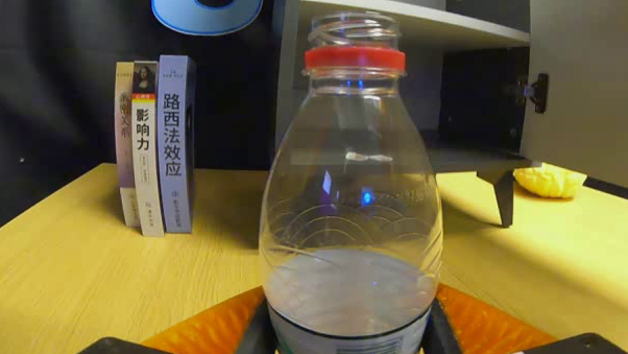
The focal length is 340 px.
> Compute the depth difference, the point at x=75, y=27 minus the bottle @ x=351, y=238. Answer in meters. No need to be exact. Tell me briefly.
Close to 0.48 metres.
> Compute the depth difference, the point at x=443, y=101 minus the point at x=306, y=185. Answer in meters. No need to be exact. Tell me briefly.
Close to 0.54 metres.
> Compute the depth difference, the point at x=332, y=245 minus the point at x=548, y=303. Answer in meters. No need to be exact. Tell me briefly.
Close to -0.19 metres.
